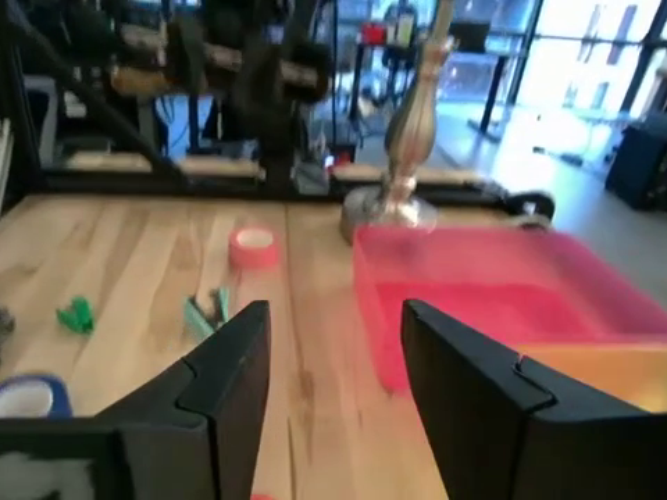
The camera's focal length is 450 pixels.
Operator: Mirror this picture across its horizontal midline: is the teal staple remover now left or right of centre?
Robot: left
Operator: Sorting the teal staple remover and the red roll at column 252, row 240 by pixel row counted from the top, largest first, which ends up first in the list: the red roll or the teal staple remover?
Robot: the teal staple remover
